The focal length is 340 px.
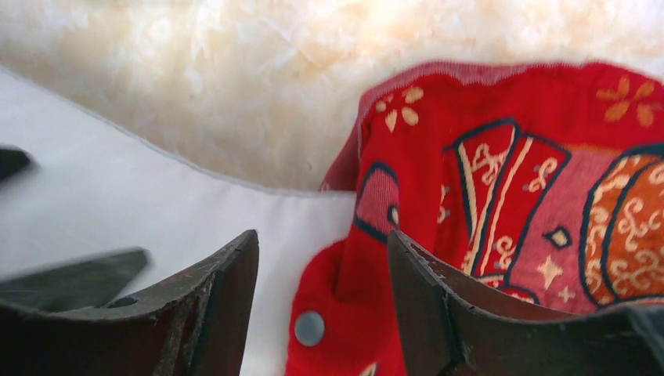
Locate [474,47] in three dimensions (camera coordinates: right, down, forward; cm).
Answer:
(12.3, -12.3, 28.9)

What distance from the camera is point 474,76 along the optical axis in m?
0.251

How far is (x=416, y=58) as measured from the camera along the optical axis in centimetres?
29.4

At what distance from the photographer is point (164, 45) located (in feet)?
1.037

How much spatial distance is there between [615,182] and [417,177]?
0.179 m

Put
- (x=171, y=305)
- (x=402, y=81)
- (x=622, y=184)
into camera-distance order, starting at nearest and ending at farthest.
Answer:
1. (x=171, y=305)
2. (x=402, y=81)
3. (x=622, y=184)

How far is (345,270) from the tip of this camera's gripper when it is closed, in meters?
0.041

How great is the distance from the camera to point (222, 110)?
314 mm

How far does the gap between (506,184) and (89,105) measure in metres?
0.387

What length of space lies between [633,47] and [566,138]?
107mm

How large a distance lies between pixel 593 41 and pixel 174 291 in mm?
356

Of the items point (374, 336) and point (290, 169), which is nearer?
point (374, 336)

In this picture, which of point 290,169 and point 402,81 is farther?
point 290,169

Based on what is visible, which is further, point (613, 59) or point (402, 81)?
point (613, 59)

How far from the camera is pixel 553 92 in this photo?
25.1 cm

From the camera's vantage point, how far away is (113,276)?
0.438 feet

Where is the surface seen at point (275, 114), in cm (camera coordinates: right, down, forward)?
(-5.2, -6.9, 30.9)

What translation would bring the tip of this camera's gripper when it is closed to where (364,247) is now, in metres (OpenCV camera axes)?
(0.021, 0.010, 0.032)

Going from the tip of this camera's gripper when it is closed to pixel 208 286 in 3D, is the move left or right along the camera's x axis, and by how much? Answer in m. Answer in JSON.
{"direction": "left", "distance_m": 0.028}

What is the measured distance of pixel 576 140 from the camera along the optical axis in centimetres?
25.5

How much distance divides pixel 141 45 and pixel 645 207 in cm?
46.0

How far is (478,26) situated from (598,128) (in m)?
0.125

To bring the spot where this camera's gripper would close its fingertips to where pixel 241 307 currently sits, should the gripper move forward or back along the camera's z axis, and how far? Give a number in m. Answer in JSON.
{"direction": "back", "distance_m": 0.031}

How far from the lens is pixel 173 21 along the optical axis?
0.314 meters

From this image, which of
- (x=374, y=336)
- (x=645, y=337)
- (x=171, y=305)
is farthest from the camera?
(x=374, y=336)

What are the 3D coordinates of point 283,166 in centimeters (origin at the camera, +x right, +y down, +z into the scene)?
(-4.4, -2.2, 31.1)

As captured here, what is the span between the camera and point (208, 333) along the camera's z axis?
8.6 cm
